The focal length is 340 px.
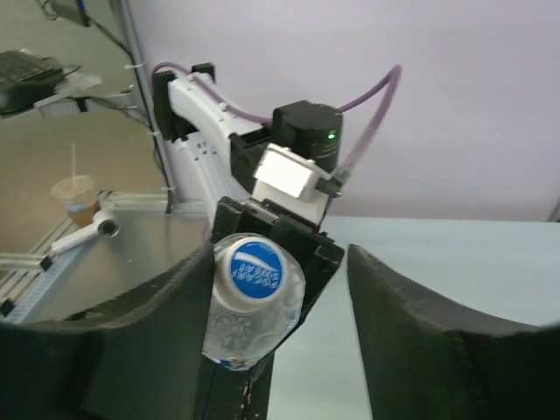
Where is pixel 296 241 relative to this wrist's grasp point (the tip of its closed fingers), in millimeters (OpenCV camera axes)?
(11, 8, 132)

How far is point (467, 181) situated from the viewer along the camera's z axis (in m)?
0.86

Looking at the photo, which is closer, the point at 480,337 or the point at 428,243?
the point at 480,337

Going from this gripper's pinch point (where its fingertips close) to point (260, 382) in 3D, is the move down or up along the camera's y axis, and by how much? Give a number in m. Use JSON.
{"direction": "down", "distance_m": 0.261}

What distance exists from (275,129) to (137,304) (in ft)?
0.90

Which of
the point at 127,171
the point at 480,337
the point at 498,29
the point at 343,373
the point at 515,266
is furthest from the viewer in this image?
the point at 127,171

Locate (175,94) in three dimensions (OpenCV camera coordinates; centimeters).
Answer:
(-16.2, -17.6, 50.8)

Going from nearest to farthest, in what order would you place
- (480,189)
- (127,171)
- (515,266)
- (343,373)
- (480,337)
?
(480,337) < (343,373) < (515,266) < (480,189) < (127,171)

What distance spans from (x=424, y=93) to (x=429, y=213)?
0.34 meters

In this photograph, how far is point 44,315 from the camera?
67.4cm

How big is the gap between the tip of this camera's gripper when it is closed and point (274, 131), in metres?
0.21

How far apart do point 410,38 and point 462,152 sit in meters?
0.30

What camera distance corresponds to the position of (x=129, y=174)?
956 millimetres

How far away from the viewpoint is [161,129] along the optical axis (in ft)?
1.88

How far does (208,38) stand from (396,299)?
2.518 feet

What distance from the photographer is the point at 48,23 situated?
28.80 inches

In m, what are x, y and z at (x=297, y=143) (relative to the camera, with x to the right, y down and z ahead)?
(0.012, -0.062, 0.307)

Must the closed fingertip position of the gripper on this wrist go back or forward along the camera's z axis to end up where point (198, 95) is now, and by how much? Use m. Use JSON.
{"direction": "forward", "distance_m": 0.329}

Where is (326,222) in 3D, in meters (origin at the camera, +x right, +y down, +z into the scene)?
(0.110, 0.027, 0.881)

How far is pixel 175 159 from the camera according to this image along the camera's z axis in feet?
2.92

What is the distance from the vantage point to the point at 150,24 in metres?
0.71

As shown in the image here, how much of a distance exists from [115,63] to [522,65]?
857 mm

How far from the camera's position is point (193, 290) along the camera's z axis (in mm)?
109

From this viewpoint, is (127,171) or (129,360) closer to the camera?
(129,360)

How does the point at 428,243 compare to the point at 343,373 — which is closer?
the point at 343,373

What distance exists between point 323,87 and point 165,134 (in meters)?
0.38

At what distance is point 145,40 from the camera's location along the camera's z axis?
0.73 metres
